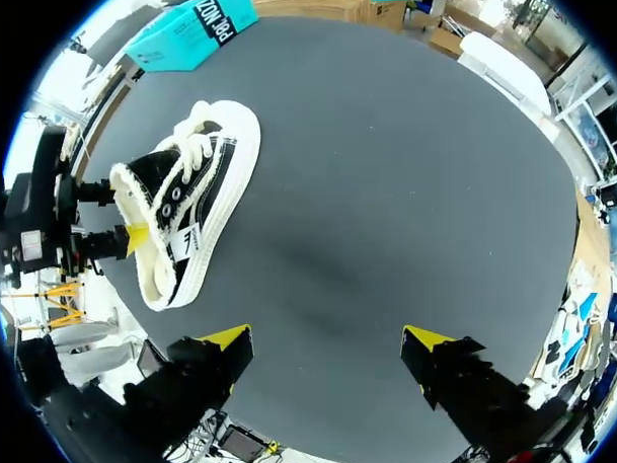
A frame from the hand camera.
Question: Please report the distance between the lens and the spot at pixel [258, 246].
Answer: Roughly 224 millimeters.

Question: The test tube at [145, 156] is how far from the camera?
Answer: No test tube visible.

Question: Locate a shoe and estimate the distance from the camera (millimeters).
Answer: [189, 213], 187 millimeters

